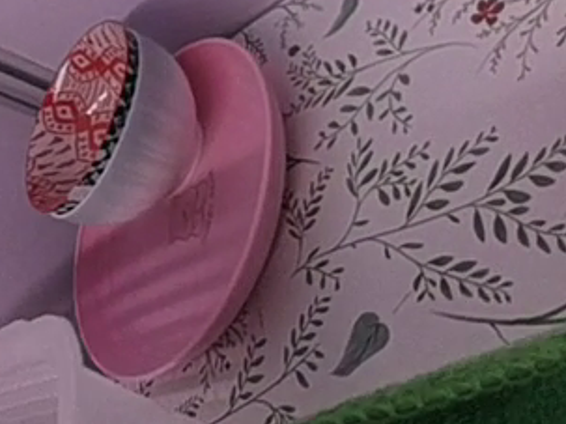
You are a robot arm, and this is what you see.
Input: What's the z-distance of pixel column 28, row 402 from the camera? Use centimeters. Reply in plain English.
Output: From the viewpoint of this photo, pixel column 28, row 402 is 32.1cm away.
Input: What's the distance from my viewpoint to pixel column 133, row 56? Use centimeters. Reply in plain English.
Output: The distance from the camera to pixel column 133, row 56 is 31.4cm.
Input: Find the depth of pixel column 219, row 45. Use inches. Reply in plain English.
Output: From the viewpoint of this photo, pixel column 219, row 45 is 13.5in away.
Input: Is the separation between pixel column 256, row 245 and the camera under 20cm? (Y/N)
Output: N
